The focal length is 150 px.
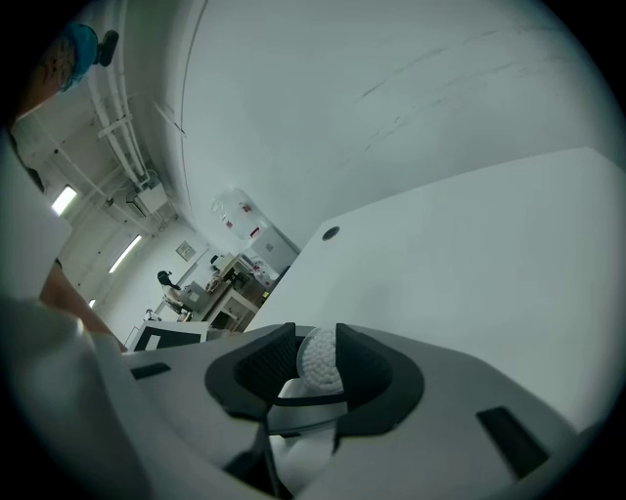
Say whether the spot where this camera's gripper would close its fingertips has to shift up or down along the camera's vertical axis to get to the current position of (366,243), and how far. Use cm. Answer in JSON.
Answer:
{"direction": "up", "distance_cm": 6.8}

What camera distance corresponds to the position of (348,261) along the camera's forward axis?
322mm

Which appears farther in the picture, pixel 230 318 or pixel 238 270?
pixel 238 270

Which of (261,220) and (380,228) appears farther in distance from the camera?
(261,220)

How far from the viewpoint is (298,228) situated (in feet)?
3.726

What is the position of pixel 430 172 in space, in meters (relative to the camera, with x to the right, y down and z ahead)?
(0.439, -0.292, 0.428)

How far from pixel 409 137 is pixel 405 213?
342 millimetres

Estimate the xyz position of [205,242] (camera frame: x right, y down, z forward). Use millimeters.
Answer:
(-3686, -266, 4425)

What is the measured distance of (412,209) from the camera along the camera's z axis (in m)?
0.296

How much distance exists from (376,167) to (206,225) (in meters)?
3.280

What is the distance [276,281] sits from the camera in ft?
3.886

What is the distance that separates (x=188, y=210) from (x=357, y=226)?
3913 millimetres

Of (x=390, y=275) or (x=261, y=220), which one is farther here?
(x=261, y=220)

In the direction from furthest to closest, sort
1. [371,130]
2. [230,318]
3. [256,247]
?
1. [230,318]
2. [256,247]
3. [371,130]

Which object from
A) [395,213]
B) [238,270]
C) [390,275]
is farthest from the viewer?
[238,270]

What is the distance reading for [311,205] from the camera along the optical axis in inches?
35.00

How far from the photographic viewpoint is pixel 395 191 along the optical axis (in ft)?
1.850

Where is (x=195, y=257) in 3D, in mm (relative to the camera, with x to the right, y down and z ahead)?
(-3933, 232, 4157)

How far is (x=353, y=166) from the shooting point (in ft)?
1.907

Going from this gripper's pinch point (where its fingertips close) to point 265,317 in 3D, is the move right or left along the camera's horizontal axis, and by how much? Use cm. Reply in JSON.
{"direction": "left", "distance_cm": 11.9}

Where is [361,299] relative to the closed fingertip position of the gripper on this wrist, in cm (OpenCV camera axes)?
(8.6, 2.8, 12.4)

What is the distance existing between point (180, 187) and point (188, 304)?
2165 mm

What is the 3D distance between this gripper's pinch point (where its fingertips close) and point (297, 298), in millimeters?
245

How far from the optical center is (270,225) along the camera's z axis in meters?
1.303

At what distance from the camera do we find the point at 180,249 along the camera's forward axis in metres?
3.891

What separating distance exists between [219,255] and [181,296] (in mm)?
3786

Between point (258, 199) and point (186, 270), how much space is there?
475.6 cm
